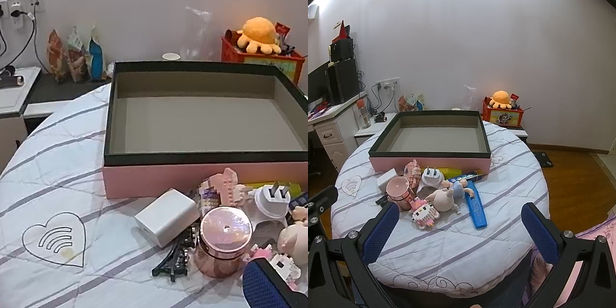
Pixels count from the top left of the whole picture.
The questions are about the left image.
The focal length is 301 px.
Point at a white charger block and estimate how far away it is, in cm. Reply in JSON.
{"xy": [166, 216], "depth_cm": 27.4}
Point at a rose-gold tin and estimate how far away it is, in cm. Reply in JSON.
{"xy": [224, 237], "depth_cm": 22.8}
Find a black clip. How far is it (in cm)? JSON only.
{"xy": [173, 258], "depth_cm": 25.9}
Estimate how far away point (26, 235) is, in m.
0.30
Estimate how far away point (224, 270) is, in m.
0.24
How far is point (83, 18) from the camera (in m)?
1.17
